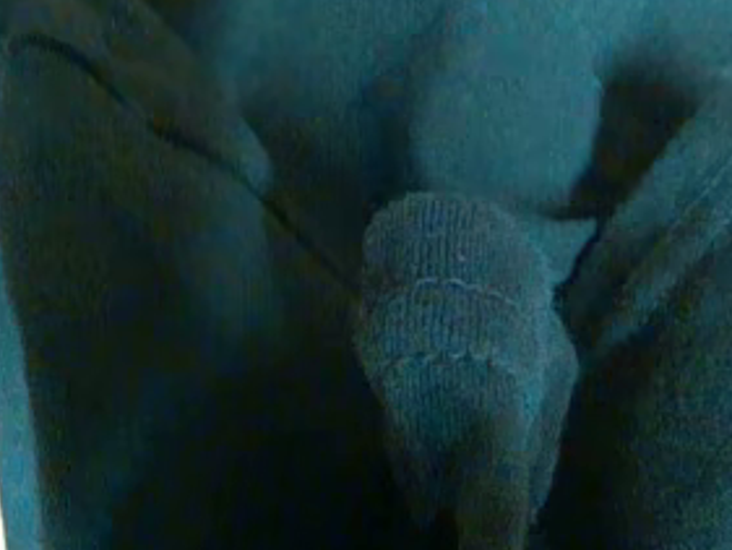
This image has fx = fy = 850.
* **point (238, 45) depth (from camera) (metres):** 0.19
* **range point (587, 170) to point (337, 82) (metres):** 0.06
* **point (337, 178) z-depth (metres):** 0.20
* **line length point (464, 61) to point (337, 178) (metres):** 0.04
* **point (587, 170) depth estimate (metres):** 0.21
